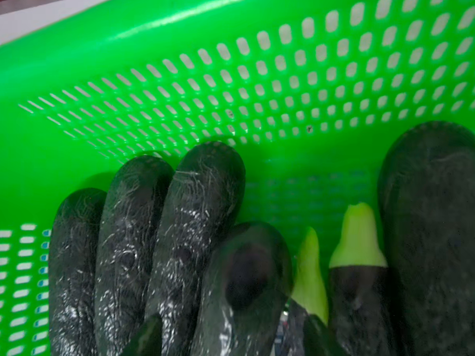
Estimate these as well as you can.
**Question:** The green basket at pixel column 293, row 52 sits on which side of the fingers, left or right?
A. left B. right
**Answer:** B.

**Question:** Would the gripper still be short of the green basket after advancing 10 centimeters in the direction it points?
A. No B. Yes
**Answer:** A.

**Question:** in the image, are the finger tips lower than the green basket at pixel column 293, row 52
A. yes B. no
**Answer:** A.

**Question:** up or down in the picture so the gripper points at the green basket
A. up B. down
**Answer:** A.

